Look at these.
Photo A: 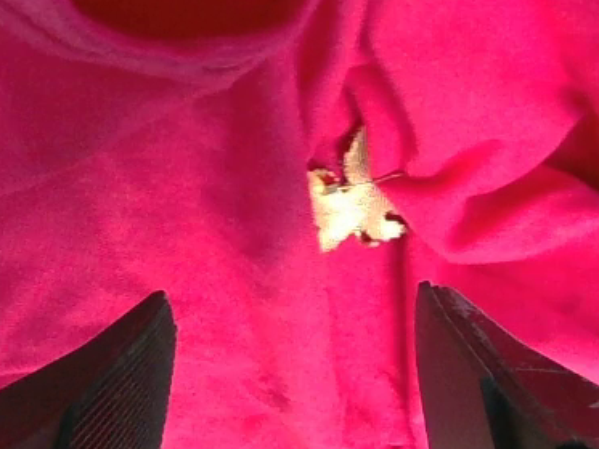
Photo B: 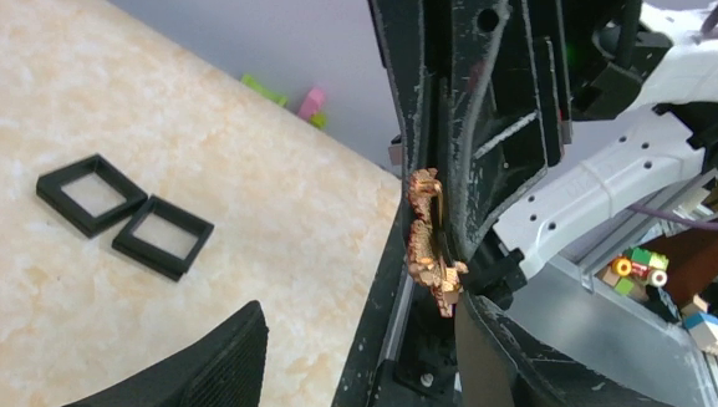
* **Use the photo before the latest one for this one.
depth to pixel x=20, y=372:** 17.2 cm
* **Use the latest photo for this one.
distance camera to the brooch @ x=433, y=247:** 16.2 cm
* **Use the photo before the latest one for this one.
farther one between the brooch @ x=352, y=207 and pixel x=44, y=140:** The brooch @ x=352, y=207
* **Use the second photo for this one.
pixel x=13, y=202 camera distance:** 48.3 cm
